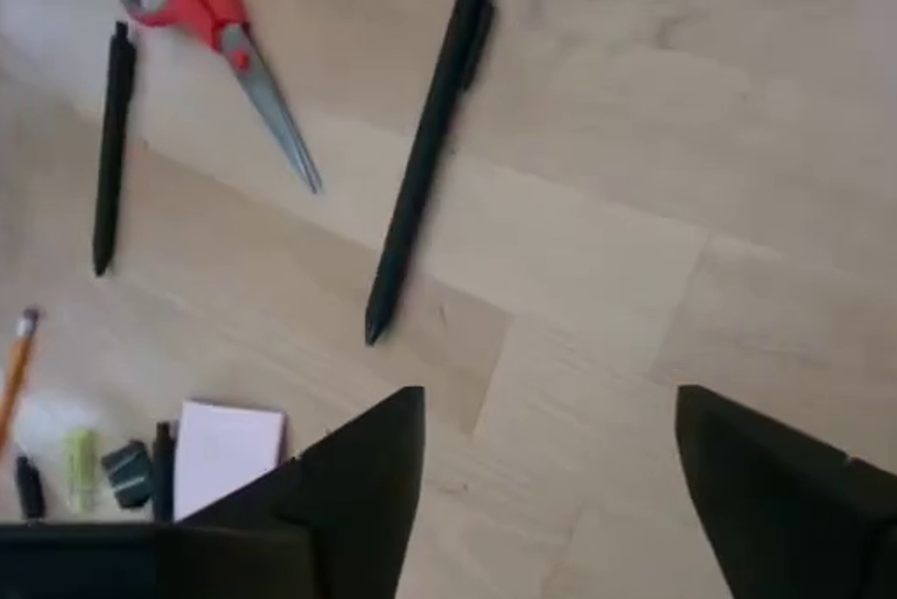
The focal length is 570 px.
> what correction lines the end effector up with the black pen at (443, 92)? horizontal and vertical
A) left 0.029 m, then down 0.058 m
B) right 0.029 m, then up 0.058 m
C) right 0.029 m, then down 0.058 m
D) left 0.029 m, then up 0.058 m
D) left 0.029 m, then up 0.058 m
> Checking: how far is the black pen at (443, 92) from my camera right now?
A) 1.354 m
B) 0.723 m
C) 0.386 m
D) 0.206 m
D) 0.206 m
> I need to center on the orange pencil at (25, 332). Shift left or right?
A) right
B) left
B) left
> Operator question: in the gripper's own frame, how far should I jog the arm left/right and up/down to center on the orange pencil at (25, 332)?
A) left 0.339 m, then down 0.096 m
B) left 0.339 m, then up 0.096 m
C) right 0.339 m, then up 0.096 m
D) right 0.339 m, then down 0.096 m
A) left 0.339 m, then down 0.096 m
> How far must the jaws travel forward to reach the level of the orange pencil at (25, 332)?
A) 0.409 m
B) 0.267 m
B) 0.267 m
